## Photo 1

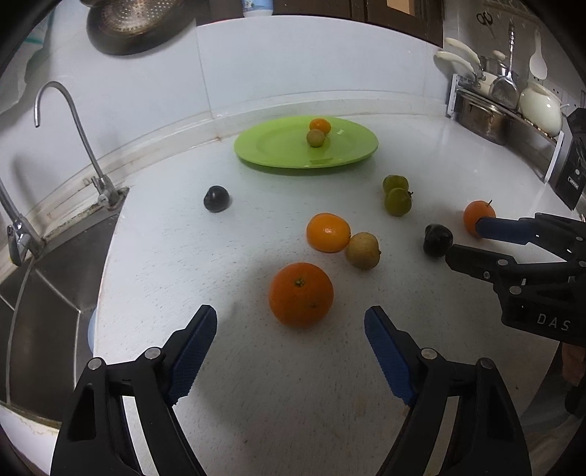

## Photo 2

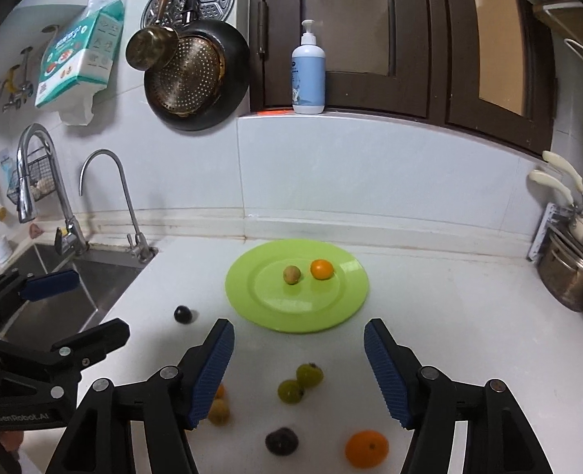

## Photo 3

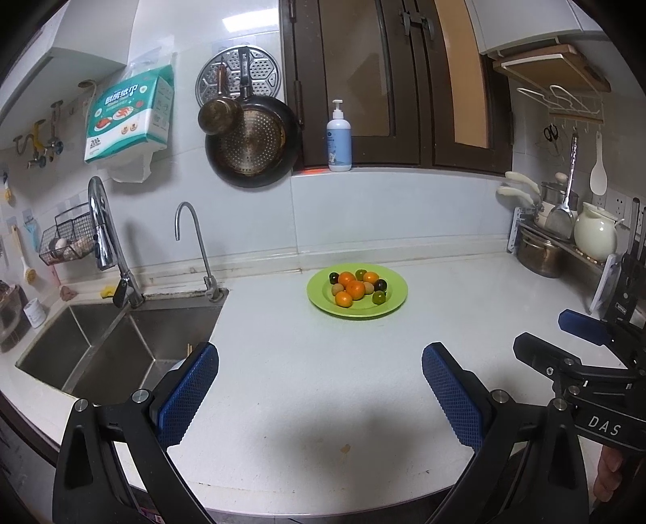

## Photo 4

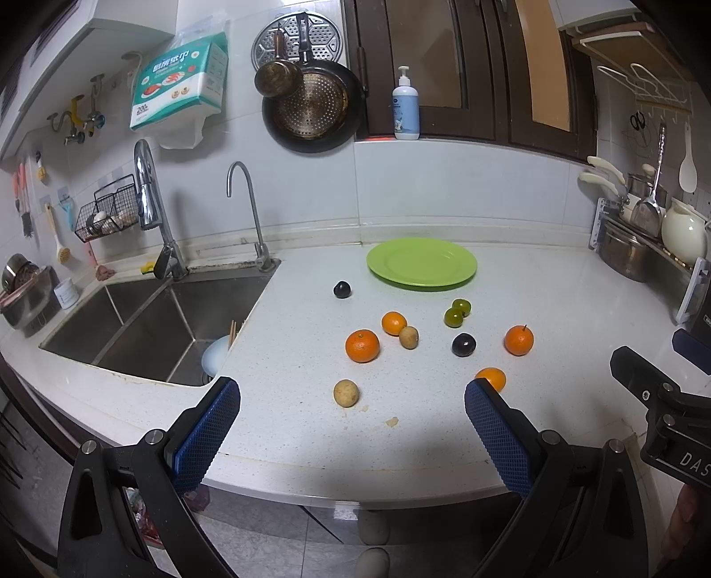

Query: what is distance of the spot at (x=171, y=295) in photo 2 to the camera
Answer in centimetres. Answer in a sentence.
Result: Looking through the camera, the spot at (x=171, y=295) in photo 2 is about 37.6 cm away.
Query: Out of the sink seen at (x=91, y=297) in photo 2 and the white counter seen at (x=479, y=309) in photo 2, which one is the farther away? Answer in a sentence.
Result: Of the two, the sink seen at (x=91, y=297) in photo 2 and the white counter seen at (x=479, y=309) in photo 2, the farther is the sink.
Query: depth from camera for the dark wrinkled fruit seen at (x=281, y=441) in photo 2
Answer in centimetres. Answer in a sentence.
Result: The dark wrinkled fruit seen at (x=281, y=441) in photo 2 sits 16.9 cm from the camera.
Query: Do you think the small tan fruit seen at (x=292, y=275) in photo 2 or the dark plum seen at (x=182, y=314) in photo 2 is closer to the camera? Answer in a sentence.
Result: Between the small tan fruit seen at (x=292, y=275) in photo 2 and the dark plum seen at (x=182, y=314) in photo 2, the lens is nearest to the dark plum.
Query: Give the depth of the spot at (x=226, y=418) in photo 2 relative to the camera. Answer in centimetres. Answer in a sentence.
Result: The camera is separated from the spot at (x=226, y=418) in photo 2 by 20.1 cm.
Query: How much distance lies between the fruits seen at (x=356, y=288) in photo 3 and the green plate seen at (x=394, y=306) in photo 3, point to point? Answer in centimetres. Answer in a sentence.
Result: A string stretched from the fruits seen at (x=356, y=288) in photo 3 to the green plate seen at (x=394, y=306) in photo 3 would measure 8.5 cm.
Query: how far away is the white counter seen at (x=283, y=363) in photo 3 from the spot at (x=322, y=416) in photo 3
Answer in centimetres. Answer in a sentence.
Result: As the crow flies, the spot at (x=322, y=416) in photo 3 to the white counter seen at (x=283, y=363) in photo 3 is 11.8 cm.
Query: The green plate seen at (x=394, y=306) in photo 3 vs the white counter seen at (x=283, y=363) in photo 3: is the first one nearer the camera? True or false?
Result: false
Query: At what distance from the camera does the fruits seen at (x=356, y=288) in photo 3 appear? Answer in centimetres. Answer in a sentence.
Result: The camera is separated from the fruits seen at (x=356, y=288) in photo 3 by 50.0 cm.
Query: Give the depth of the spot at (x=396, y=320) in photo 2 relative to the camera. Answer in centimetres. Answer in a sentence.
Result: The spot at (x=396, y=320) in photo 2 is at a depth of 32.3 cm.
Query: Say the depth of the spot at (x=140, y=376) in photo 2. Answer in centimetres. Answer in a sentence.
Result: The spot at (x=140, y=376) in photo 2 is at a depth of 23.9 cm.
